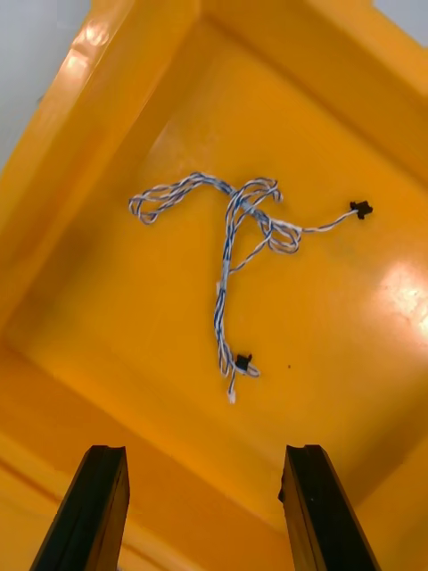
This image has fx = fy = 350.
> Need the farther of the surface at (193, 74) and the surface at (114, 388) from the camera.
The surface at (114, 388)
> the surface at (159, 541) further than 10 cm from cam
Yes
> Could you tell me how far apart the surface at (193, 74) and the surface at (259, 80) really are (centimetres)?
4.3 cm
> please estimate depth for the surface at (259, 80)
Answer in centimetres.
22.3 cm
